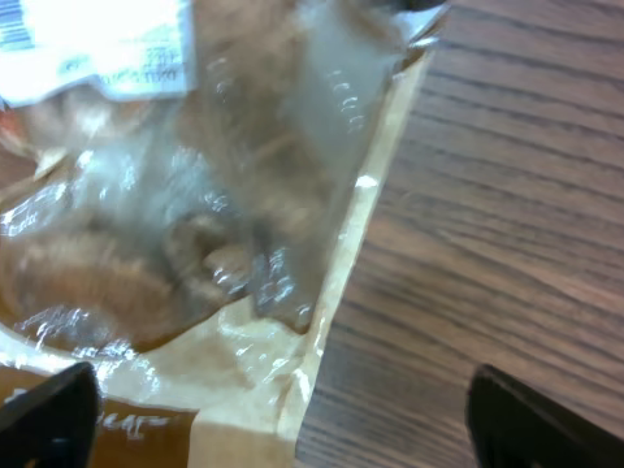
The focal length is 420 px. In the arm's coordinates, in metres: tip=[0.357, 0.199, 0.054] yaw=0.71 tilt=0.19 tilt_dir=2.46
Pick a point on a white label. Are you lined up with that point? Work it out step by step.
White label: at (52, 44)
Going straight down, the gripper lands at: (286, 291)
Gap right in the image ≈ -0.075 m
Gap up in the image ≈ 0.083 m
Image right, in the arm's axes = (cos(yaw), sin(yaw)) = (cos(0.71), sin(0.71)) = (0.758, 0.652)
Image up, in the arm's axes = (-sin(yaw), cos(yaw)) = (-0.652, 0.758)
Move = gap right * image right + gap up * image up = -0.075 * (0.758, 0.652) + 0.083 * (-0.652, 0.758) = (-0.111, 0.014) m
Target = tip + move = (0.357, 0.199) + (-0.111, 0.014) = (0.246, 0.213) m
Length of the move = sqrt((-0.111)^2 + 0.014^2) = 0.112 m
Lined up (within 0.02 m)? 0.112 >= 0.02, so no
